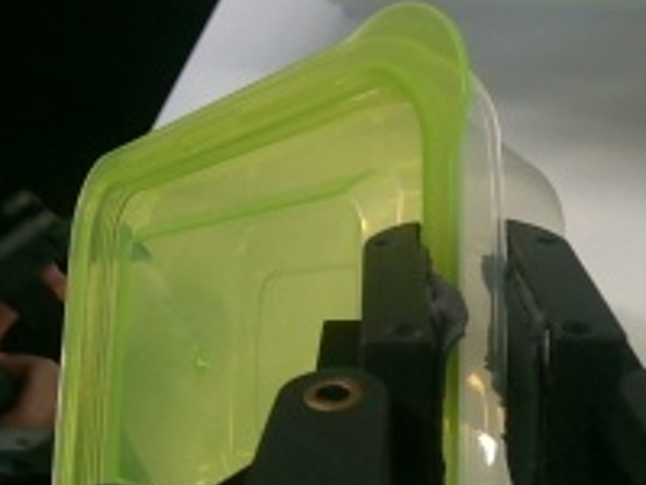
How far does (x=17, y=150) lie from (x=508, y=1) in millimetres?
1020

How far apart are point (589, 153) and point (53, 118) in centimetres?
106.1

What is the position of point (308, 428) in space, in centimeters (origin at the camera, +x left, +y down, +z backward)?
(0.1, 1.8, -6.7)

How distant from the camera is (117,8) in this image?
1.12 meters

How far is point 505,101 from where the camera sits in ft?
0.81

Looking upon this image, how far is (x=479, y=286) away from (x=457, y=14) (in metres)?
0.22

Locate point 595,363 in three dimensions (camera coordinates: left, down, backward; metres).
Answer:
(-0.030, 0.013, -0.074)

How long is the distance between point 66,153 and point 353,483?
1182 millimetres

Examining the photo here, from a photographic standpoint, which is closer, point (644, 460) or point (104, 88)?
point (644, 460)

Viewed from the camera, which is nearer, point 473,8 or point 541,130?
point 541,130

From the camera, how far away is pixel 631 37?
211 millimetres

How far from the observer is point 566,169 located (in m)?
0.21

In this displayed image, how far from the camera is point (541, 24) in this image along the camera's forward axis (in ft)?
0.81

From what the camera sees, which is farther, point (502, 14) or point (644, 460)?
point (502, 14)

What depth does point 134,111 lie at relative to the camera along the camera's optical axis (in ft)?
3.87

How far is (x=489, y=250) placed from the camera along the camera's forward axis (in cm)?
9.9

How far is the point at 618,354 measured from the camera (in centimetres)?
7.3
